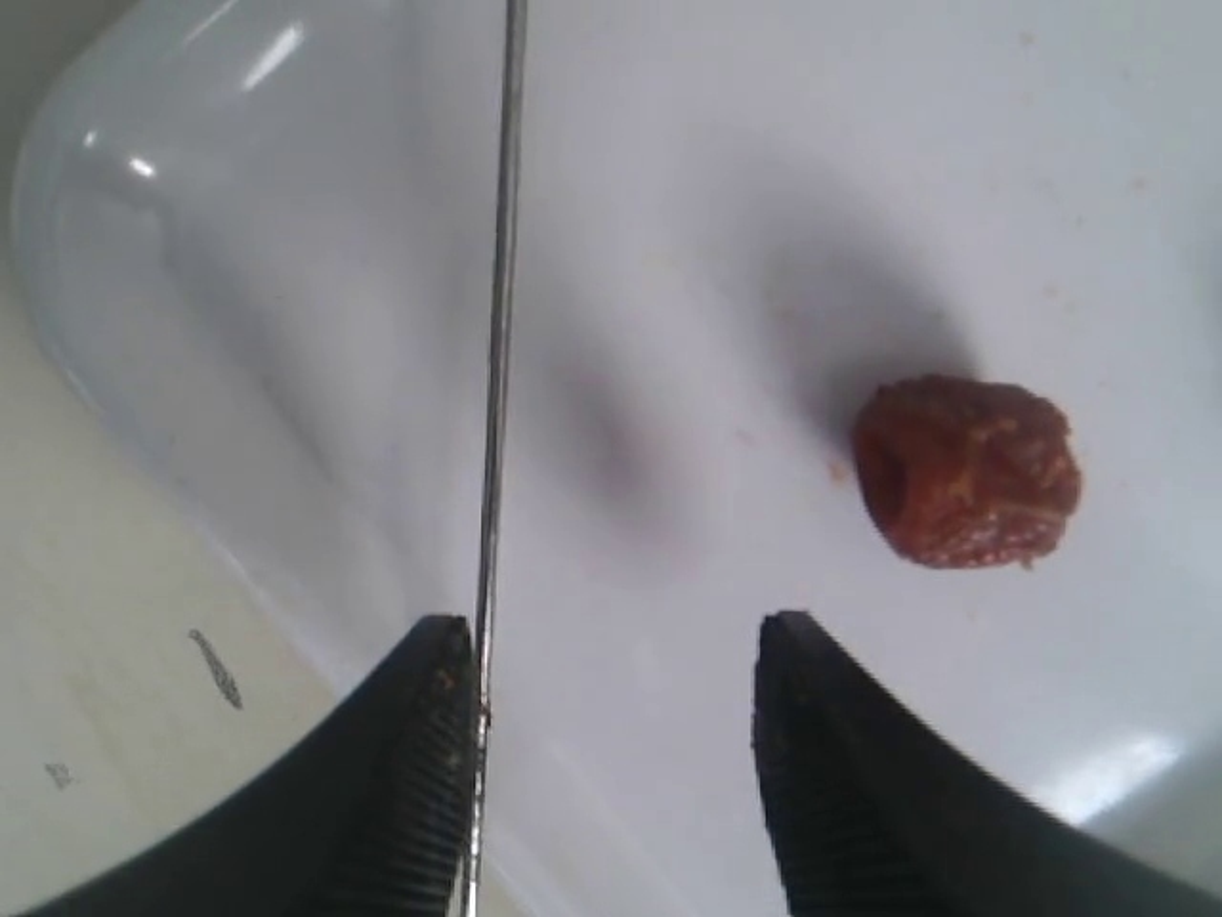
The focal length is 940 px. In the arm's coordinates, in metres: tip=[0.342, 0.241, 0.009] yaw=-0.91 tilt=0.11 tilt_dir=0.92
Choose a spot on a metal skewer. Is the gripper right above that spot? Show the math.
Metal skewer: pixel (493, 386)
Spot straight below the gripper: (620, 611)
Offset right in the picture ≈ -0.019 m
Offset up in the picture ≈ 0.034 m
Picture right, in the arm's axes = (cos(yaw), sin(yaw)) = (cos(-0.91), sin(-0.91)) = (0.614, -0.790)
Picture up, in the arm's axes = (-sin(yaw), cos(yaw)) = (0.790, 0.614)
Move = offset right × picture right + offset up × picture up = -0.019 × (0.614, -0.790) + 0.034 × (0.790, 0.614) = (0.015, 0.036) m
Goal = tip + move = (0.342, 0.241) + (0.015, 0.036) = (0.357, 0.277) m
Distance to move = √(0.015² + 0.036²) = 0.039 m
Lined up (within 0.02 m)? 0.039 ≥ 0.02, so no
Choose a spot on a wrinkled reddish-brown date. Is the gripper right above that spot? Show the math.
Wrinkled reddish-brown date: pixel (969, 476)
Spot straight below the gripper: (620, 611)
Offset right in the picture ≈ 0.040 m
Offset up in the picture ≈ 0.030 m
Picture right, in the arm's axes = (cos(yaw), sin(yaw)) = (cos(-0.91), sin(-0.91)) = (0.614, -0.790)
Picture up, in the arm's axes = (-sin(yaw), cos(yaw)) = (0.790, 0.614)
Move = offset right × picture right + offset up × picture up = 0.040 × (0.614, -0.790) + 0.030 × (0.790, 0.614) = (0.048, -0.013) m
Goal = tip + move = (0.342, 0.241) + (0.048, -0.013) = (0.390, 0.228) m
Distance to move = √(0.048² + (-0.013)²) = 0.050 m
Lined up (within 0.02 m)? 0.050 ≥ 0.02, so no
